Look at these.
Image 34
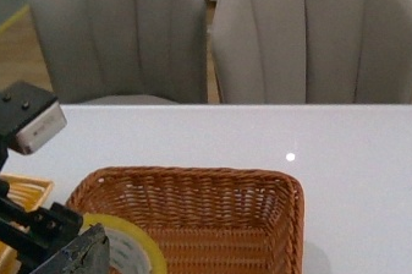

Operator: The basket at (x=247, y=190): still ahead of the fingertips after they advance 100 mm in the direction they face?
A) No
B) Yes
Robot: B
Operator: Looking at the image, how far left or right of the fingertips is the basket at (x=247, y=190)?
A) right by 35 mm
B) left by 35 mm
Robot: B
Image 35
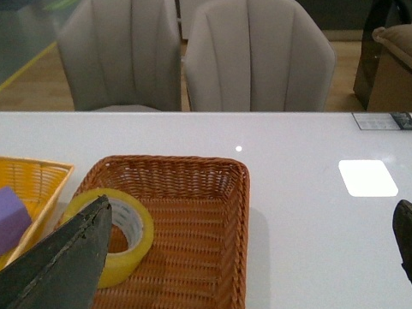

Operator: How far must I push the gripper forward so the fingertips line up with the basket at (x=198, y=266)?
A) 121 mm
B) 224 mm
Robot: B
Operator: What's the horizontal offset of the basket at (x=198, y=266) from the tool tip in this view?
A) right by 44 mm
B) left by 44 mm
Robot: B
